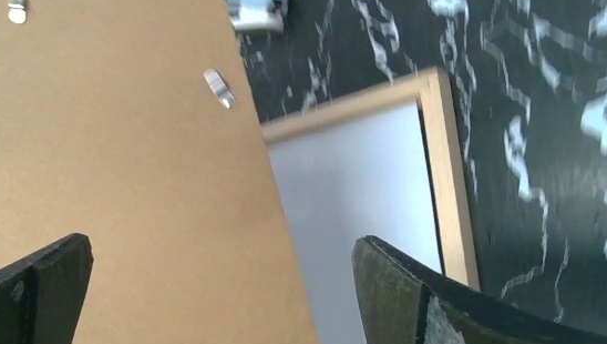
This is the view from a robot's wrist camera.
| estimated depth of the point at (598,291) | 12.2 inches |
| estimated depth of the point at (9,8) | 10.1 inches |
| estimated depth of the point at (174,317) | 10.7 inches |
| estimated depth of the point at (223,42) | 10.2 inches |
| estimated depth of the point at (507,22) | 13.8 inches |
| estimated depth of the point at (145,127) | 10.3 inches |
